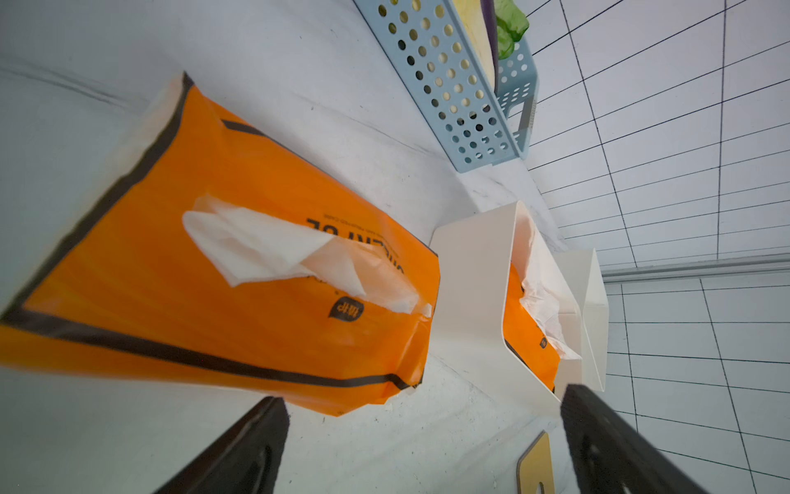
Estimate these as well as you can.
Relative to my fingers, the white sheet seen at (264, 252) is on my left.
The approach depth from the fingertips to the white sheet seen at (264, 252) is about 18 millimetres.
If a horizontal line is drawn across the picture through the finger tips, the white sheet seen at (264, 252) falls above it.
